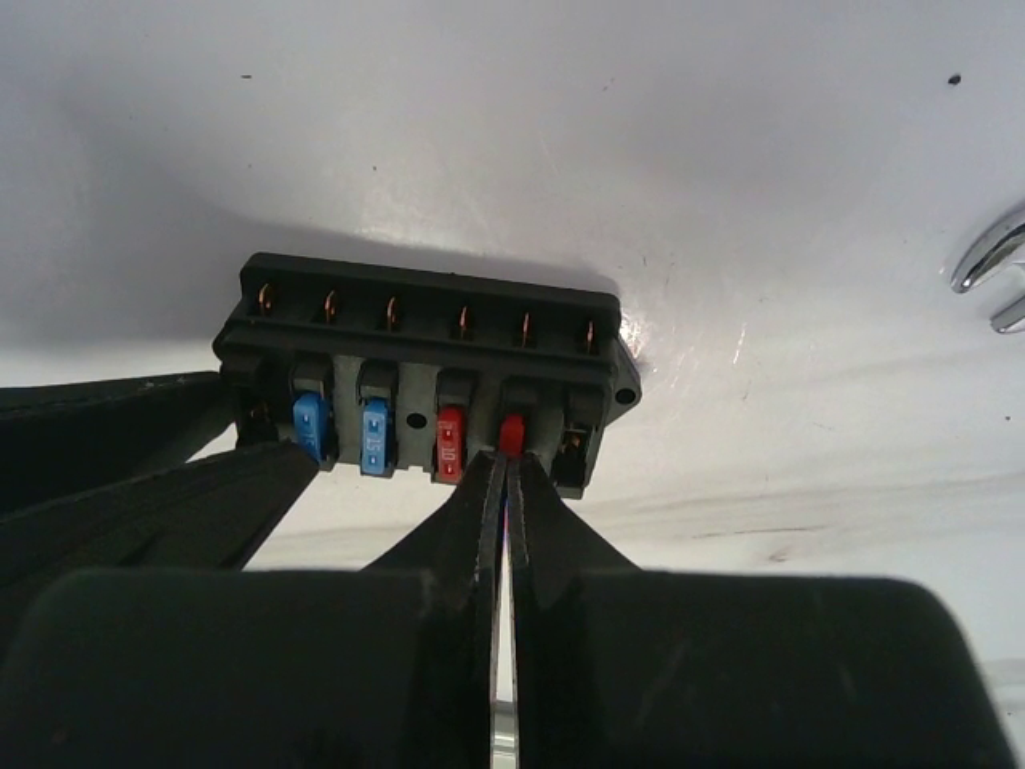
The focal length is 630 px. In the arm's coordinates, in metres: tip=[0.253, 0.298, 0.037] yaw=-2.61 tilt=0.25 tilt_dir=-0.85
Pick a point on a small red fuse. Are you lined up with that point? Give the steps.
Small red fuse: pixel (510, 436)
Spot straight below the gripper: (496, 440)
Error right in the picture ≈ 0.004 m
Error up in the picture ≈ 0.006 m
Picture right, in the arm's axes = (cos(yaw), sin(yaw)) = (cos(-2.61), sin(-2.61)) = (-0.862, -0.507)
Picture up, in the arm's axes = (-sin(yaw), cos(yaw)) = (0.507, -0.862)
Move = error right × picture right + error up × picture up = 0.004 × (-0.862, -0.507) + 0.006 × (0.507, -0.862) = (0.000, -0.007) m
Goal = tip + move = (0.253, 0.298) + (0.000, -0.007) = (0.253, 0.291) m
Length of the move = √(0.000² + (-0.007)²) = 0.007 m
Lined up (within 0.02 m)? 0.007 < 0.02, so yes
